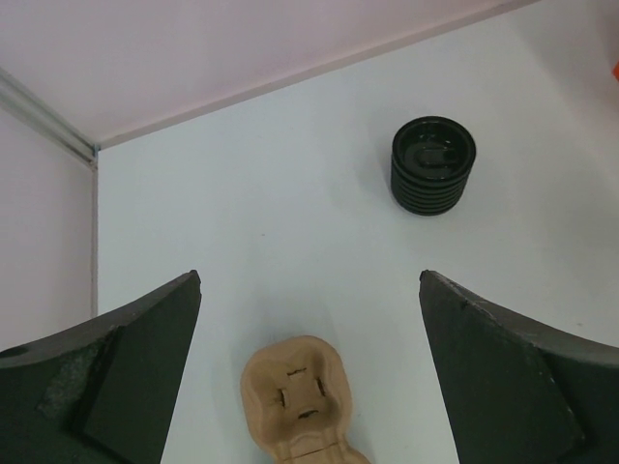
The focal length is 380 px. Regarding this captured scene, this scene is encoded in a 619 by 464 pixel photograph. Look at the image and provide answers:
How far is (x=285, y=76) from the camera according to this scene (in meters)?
0.616

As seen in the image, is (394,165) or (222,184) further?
(222,184)

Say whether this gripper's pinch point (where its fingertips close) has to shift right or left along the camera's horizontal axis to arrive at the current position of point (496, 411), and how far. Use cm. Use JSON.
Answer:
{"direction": "right", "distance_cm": 4.5}

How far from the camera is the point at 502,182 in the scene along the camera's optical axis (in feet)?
1.556

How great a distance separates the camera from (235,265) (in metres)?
0.506

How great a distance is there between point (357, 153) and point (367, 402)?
1.056ft

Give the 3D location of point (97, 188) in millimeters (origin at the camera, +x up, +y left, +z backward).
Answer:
(74, 349, -606)

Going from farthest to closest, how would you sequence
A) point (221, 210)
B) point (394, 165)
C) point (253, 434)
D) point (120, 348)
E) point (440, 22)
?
1. point (440, 22)
2. point (221, 210)
3. point (394, 165)
4. point (253, 434)
5. point (120, 348)

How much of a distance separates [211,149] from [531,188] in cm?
45.2

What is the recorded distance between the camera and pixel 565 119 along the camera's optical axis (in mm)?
488

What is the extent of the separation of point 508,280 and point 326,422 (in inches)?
10.08

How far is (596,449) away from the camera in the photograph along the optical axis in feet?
0.203

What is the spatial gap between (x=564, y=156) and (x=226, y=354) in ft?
1.603

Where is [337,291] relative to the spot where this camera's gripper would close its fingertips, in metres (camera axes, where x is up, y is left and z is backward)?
(-0.052, -0.032, -0.316)

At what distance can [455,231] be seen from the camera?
0.464 metres

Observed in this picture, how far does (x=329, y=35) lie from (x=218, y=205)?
0.308 meters

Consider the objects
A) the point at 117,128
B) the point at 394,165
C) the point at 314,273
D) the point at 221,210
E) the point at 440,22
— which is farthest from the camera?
the point at 117,128

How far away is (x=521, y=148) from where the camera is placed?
48.5cm

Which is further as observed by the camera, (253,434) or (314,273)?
(314,273)

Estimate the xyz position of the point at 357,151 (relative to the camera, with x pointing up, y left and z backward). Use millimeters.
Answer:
(118, -63, -533)

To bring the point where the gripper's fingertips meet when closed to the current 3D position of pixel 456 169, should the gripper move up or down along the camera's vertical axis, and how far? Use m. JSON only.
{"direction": "up", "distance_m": 0.091}

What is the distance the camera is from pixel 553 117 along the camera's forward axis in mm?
492

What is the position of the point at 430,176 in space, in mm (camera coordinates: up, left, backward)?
(63, -128, -409)

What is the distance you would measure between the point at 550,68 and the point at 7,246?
752 mm

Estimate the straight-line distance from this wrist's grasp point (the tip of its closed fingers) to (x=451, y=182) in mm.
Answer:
301

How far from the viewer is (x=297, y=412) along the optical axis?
0.403 meters

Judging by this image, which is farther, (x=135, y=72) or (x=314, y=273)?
(x=135, y=72)
